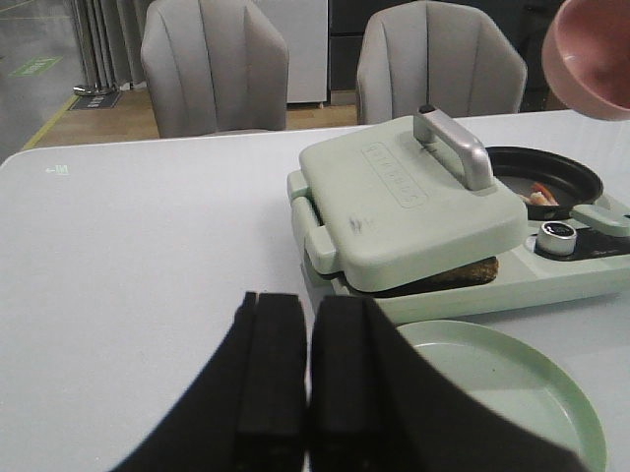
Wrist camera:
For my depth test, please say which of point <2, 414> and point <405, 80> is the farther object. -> point <405, 80>
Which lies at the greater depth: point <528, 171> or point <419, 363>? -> point <528, 171>
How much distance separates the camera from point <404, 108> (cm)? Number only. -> 142.2
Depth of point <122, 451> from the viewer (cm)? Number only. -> 35.6
